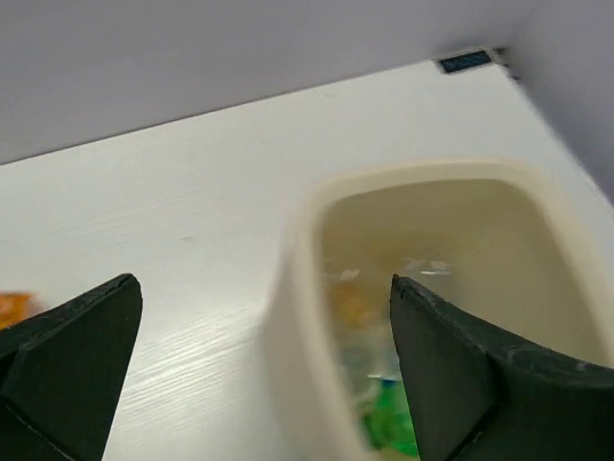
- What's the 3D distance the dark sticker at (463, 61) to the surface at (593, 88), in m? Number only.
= 0.196
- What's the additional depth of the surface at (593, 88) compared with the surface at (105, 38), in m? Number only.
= 0.270
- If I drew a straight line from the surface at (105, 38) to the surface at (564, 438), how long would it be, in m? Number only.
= 0.496
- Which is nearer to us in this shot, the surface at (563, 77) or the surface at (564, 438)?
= surface at (564, 438)
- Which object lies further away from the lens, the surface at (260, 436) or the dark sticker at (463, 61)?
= dark sticker at (463, 61)
